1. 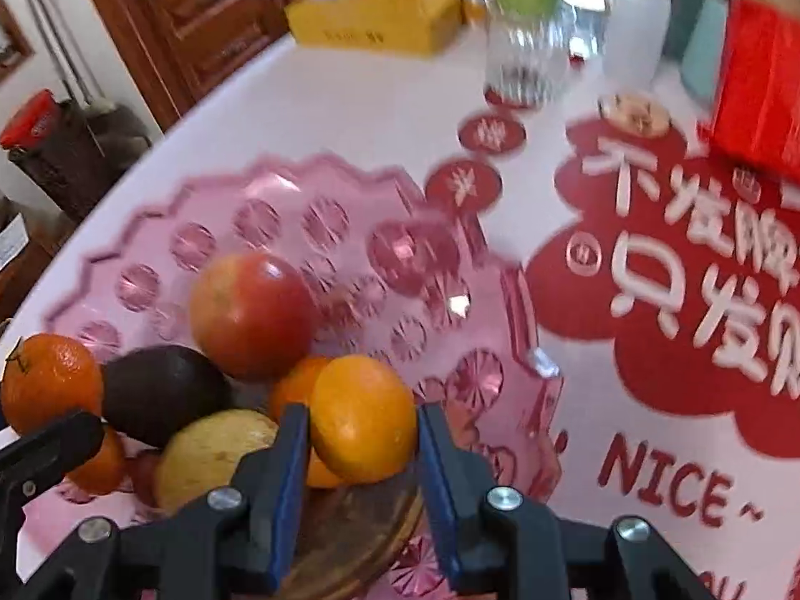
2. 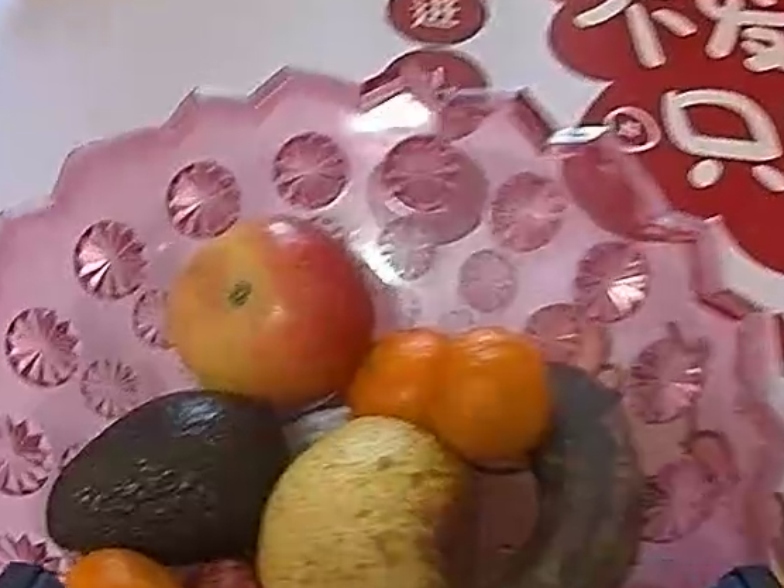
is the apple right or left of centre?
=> left
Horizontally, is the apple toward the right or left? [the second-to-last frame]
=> left
